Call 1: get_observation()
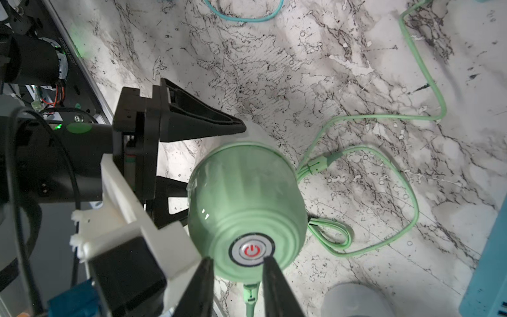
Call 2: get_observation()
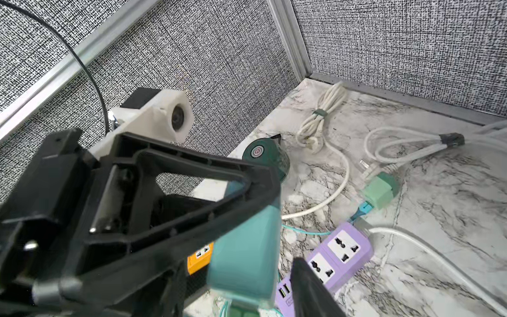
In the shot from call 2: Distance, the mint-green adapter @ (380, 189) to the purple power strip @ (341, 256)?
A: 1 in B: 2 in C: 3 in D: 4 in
D: 4 in
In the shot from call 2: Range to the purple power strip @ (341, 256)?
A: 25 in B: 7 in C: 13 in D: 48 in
C: 13 in
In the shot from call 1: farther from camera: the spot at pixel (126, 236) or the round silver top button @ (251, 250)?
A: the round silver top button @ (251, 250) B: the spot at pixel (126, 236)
A: the round silver top button @ (251, 250)
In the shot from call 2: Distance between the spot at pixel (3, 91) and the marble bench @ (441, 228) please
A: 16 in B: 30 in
B: 30 in
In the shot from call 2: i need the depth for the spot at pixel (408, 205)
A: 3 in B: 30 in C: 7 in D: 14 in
D: 14 in
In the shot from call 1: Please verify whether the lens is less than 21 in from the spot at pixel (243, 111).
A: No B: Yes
B: Yes
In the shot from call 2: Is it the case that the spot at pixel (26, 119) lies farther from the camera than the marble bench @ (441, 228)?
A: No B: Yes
B: Yes
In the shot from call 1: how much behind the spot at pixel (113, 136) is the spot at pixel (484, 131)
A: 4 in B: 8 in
A: 4 in
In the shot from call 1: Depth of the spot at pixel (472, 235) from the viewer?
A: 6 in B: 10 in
B: 10 in
